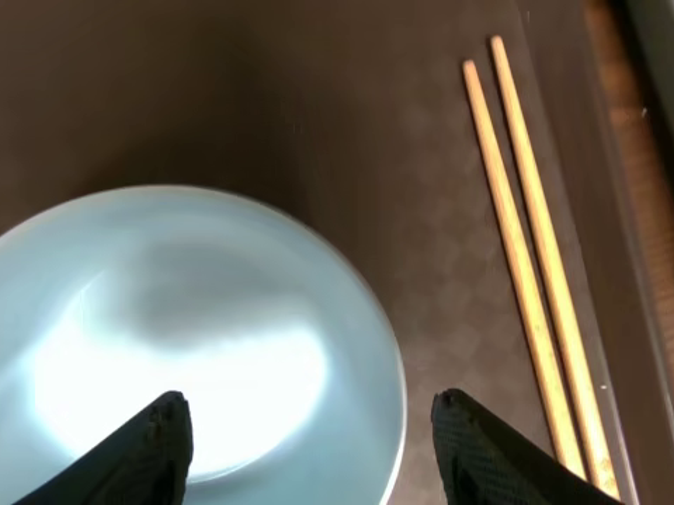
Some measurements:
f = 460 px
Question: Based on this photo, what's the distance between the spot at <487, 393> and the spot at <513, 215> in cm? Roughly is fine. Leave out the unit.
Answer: 7

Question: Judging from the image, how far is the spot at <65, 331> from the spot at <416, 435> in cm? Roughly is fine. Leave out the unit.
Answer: 13

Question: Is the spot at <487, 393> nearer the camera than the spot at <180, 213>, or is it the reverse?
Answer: spot at <180, 213>

